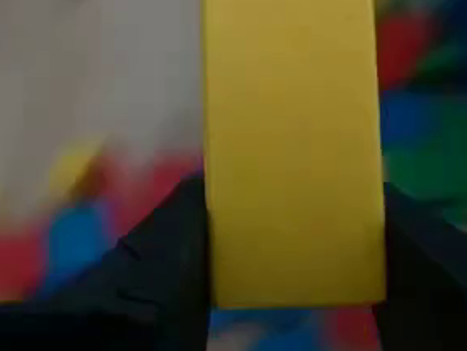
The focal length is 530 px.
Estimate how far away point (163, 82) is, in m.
0.341
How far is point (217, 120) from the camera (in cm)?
9.0
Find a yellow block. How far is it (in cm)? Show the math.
Pixel: (292, 156)
Edges: (205, 130), (377, 124)
Span in pixels = √((377 - 205)² + (130 - 124)²) = 172 px
Real span ≈ 2.8 cm
Depth = focal length × real span / span in pixels = 530 × 2.8 / 172 = 8.6 cm
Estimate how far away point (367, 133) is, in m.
0.088
